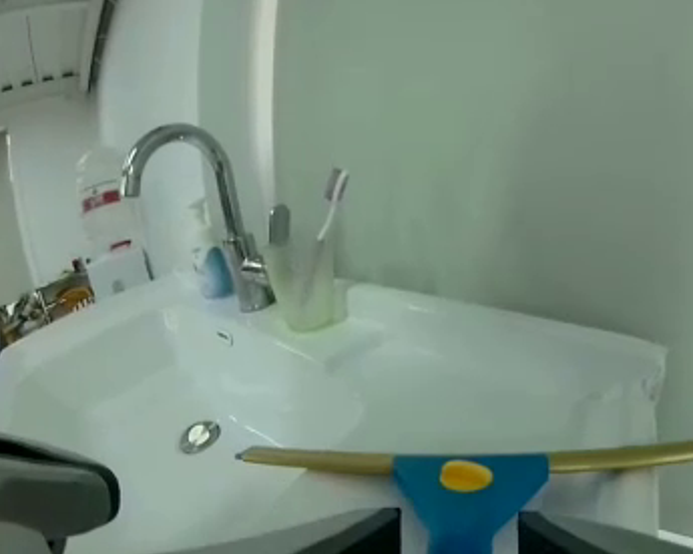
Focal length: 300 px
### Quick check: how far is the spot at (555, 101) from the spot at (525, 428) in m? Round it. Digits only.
0.35

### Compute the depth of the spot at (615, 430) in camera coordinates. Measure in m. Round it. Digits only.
0.14

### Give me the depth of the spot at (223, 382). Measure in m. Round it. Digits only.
0.47

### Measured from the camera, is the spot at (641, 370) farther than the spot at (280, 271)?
no

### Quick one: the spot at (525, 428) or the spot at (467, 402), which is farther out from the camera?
spot at (467, 402)

